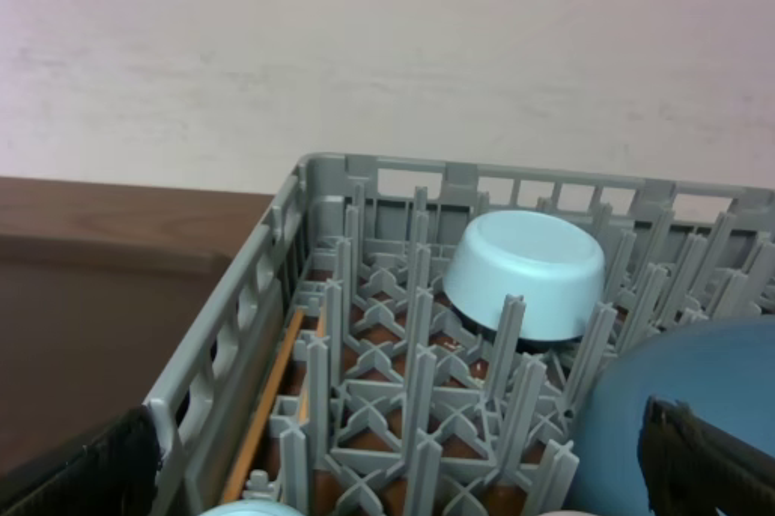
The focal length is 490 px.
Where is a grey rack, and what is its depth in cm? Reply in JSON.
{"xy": [348, 250], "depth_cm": 38.2}
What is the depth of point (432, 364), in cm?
23.8
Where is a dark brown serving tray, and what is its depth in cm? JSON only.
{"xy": [53, 318], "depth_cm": 37.7}
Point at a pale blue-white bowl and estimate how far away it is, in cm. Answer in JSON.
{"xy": [528, 256], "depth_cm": 31.9}
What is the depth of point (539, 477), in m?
0.202
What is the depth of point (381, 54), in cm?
53.9
